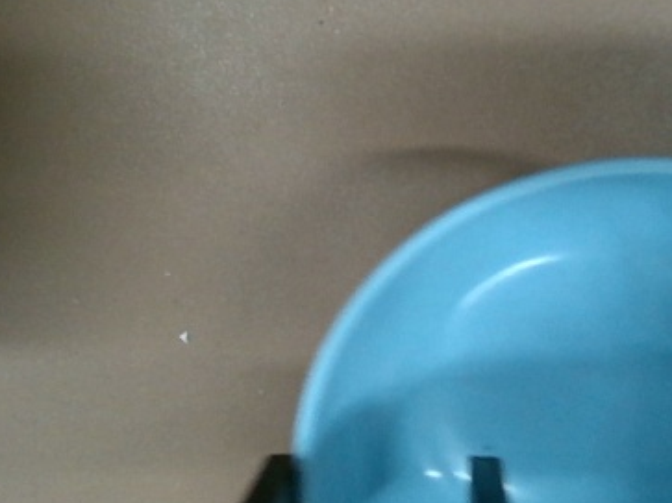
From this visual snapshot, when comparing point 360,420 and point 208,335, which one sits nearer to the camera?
point 360,420

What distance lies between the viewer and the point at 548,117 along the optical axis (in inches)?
6.73

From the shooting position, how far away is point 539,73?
169 millimetres

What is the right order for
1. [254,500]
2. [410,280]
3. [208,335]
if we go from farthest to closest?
1. [208,335]
2. [410,280]
3. [254,500]

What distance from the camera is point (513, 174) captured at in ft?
0.576

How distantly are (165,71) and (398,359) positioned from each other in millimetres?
89

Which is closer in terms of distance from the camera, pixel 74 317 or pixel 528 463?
pixel 528 463

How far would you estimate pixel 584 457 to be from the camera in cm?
17.4

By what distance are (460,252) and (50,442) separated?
0.128 m

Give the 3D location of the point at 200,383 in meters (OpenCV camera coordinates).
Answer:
(-0.036, 0.036, 0.199)

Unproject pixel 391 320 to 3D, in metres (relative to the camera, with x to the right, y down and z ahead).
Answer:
(0.013, 0.016, 0.166)

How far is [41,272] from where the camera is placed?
19.7 centimetres

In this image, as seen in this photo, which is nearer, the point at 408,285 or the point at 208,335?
the point at 408,285

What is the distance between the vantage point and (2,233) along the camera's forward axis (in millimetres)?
195

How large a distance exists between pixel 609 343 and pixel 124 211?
126 mm

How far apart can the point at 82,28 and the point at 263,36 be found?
0.043 metres

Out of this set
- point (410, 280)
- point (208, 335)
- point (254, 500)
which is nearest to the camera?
point (254, 500)

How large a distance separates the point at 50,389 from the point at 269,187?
0.083 metres

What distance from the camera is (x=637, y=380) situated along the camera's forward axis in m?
0.169

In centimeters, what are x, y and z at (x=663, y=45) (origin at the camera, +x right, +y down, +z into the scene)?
(7.8, -5.0, 16.3)

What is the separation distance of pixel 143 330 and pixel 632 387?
0.127 meters

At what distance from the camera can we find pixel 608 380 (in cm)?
17.0

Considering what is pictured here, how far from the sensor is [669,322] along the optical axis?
0.164 meters
